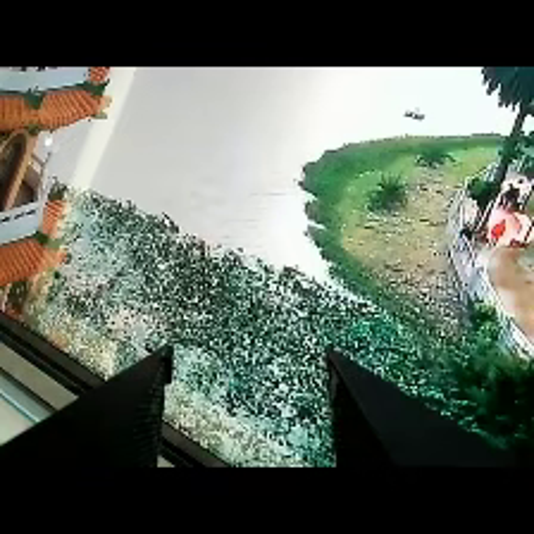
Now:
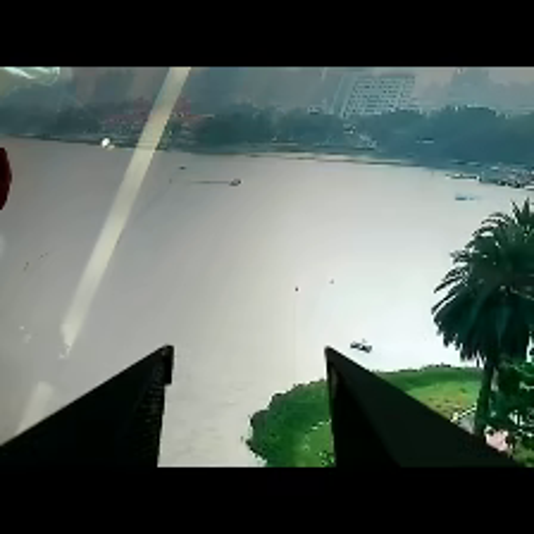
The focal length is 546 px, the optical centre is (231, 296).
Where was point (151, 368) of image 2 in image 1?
on the gripper
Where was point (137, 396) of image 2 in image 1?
on the gripper
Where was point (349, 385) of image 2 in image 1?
on the gripper
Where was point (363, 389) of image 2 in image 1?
on the gripper
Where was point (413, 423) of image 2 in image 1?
on the gripper
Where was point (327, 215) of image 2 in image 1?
out of view
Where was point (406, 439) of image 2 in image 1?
on the gripper
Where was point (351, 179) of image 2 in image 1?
out of view
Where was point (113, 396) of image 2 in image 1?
on the gripper
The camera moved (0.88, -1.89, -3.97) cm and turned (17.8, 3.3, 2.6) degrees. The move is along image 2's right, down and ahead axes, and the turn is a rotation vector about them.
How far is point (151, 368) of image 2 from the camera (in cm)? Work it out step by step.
In image 1: it moves with the camera, so can't triangulate
Estimated depth ≈ 14.6 cm
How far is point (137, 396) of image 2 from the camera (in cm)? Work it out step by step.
In image 1: it moves with the camera, so can't triangulate
Estimated depth ≈ 12.9 cm
